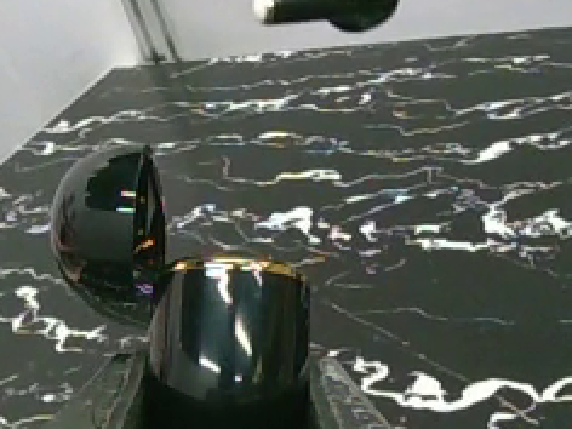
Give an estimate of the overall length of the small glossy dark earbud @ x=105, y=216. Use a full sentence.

The span of the small glossy dark earbud @ x=105, y=216 along its longest direction is 1.0 inches.

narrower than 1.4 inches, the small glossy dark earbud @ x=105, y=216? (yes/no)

yes

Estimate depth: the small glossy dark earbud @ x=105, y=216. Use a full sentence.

The range from the camera to the small glossy dark earbud @ x=105, y=216 is 5.1 inches.

